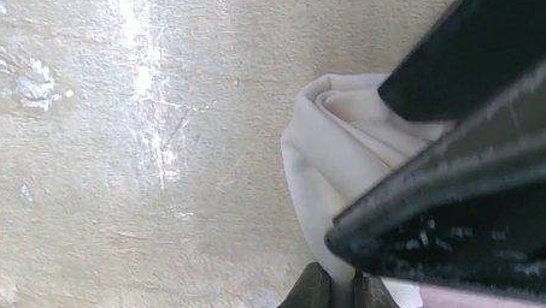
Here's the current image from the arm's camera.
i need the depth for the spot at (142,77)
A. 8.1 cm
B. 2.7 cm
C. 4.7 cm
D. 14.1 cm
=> D.
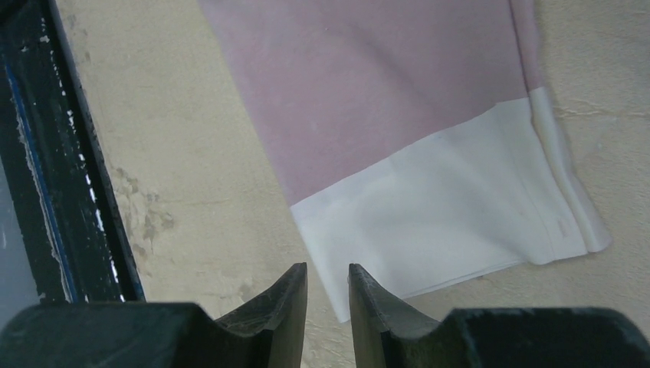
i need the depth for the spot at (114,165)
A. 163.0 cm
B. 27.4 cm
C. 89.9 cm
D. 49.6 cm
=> B.
